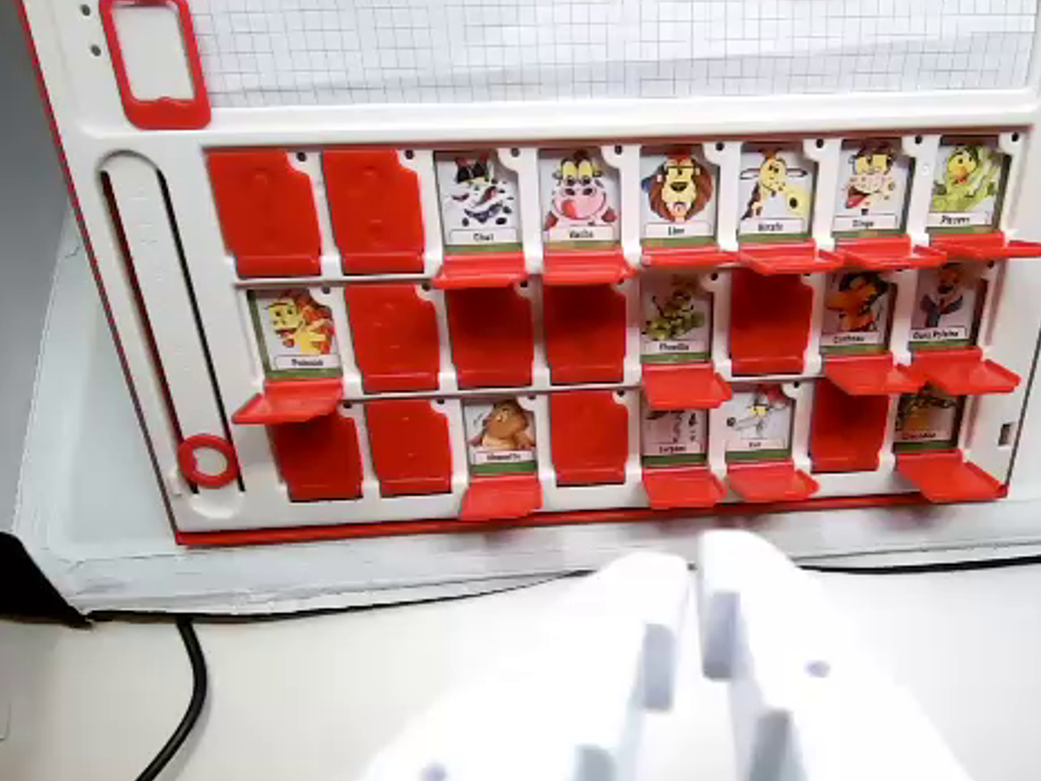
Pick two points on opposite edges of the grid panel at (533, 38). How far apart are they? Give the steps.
True span ≈ 24.5 cm
Edges: (198, 38), (1033, 38)
Span in the image = 1033 - 198 = 835 px
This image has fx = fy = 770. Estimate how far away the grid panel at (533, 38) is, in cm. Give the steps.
Distance = focal length * true span / span in the image = 770 * 24.5 / 835 = 22.6 cm
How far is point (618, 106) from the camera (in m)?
0.236
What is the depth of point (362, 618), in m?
0.296
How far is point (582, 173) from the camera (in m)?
0.246
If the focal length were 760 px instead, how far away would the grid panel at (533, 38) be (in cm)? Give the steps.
Distance = focal length * true span / span in the image = 760 * 24.5 / 835 = 22.3 cm
